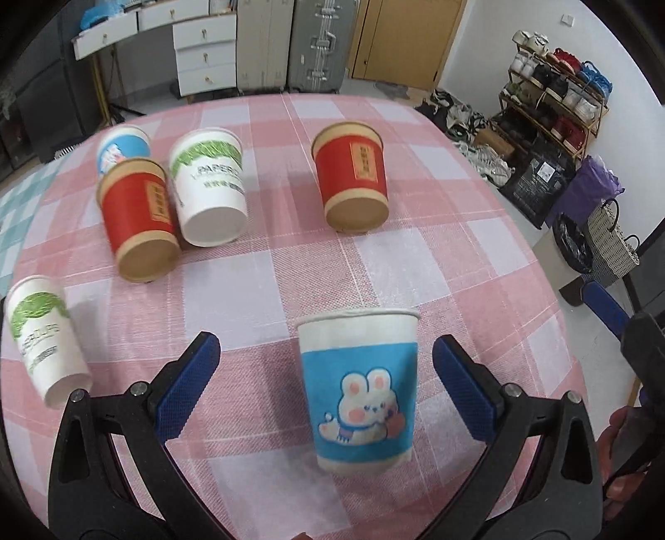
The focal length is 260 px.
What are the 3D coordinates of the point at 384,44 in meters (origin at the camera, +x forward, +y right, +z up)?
(1.502, 0.484, 1.784)

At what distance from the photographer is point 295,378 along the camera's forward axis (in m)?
0.159

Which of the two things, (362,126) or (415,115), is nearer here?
(362,126)

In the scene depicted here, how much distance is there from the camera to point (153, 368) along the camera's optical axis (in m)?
0.142

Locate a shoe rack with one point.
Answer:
(557,96)

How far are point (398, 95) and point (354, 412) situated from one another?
219.3cm

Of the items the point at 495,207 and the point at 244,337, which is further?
the point at 495,207

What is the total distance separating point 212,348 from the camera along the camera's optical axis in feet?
0.330

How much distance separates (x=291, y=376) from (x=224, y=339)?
2.11 inches

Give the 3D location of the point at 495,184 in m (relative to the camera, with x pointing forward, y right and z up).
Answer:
(1.188, 0.977, 0.439)

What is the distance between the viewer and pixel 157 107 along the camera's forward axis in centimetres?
119.3

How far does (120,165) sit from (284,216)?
0.522 feet

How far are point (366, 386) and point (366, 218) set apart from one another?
0.138 meters

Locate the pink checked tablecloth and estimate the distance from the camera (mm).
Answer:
[437, 258], 231 mm

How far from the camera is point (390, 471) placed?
127 mm

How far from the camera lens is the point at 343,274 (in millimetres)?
207

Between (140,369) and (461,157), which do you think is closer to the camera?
(140,369)

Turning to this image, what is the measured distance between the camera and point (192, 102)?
121.4 cm

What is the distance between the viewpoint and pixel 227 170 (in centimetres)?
17.8
